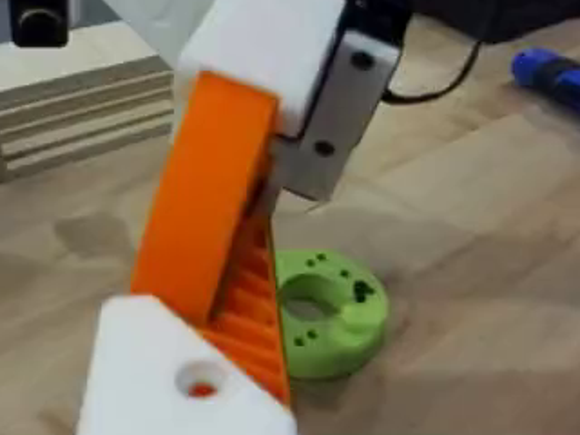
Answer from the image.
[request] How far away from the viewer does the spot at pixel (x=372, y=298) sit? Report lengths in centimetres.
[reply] Roughly 37.7 centimetres from the viewpoint.
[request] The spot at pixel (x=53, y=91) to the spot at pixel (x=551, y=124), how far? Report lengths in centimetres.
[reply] About 42.3 centimetres.
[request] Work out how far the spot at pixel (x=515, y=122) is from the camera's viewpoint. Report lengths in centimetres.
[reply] The camera is 59.0 centimetres from the spot at pixel (x=515, y=122).
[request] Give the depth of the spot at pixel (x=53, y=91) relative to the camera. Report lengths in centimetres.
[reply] The depth is 49.5 centimetres.
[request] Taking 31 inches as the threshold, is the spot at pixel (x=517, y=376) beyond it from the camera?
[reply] no
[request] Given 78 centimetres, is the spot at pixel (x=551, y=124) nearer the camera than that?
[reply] yes
